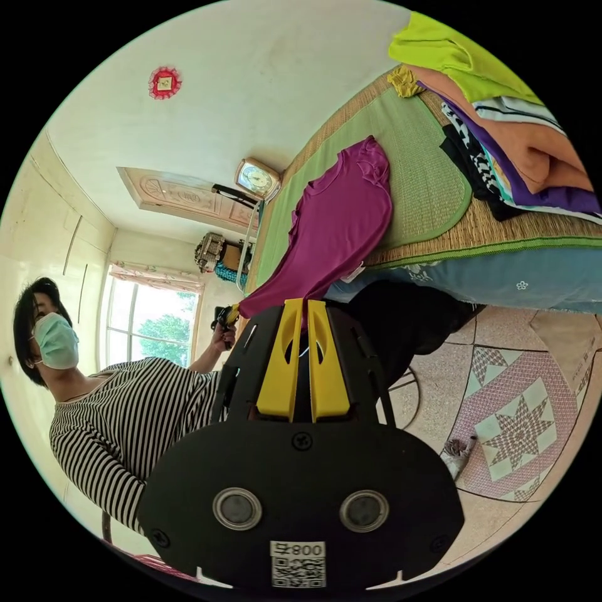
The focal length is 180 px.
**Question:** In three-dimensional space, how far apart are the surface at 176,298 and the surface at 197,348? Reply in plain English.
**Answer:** Around 108 centimetres, point to point.

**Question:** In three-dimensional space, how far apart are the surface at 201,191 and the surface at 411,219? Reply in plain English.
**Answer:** Around 216 centimetres, point to point.

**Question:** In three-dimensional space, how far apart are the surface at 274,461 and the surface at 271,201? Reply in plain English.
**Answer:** Around 161 centimetres, point to point.

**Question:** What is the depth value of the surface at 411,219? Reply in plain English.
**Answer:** The depth is 27 centimetres.

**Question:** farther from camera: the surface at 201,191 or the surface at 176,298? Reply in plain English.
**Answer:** The surface at 176,298 sits farther back.

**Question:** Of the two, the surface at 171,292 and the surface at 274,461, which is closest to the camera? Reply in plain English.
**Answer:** The surface at 274,461 is closer to the camera.

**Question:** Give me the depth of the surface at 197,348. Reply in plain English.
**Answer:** Its depth is about 312 centimetres.

